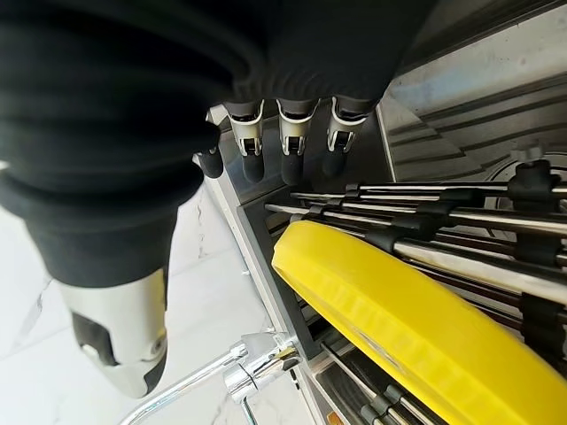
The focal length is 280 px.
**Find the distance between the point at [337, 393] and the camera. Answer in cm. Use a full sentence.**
From the look of it, the point at [337, 393] is 33.6 centimeters from the camera.

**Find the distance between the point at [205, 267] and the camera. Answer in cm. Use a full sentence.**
From the look of it, the point at [205, 267] is 45.1 centimeters from the camera.

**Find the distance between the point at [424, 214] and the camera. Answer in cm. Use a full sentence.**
From the look of it, the point at [424, 214] is 14.0 centimeters from the camera.

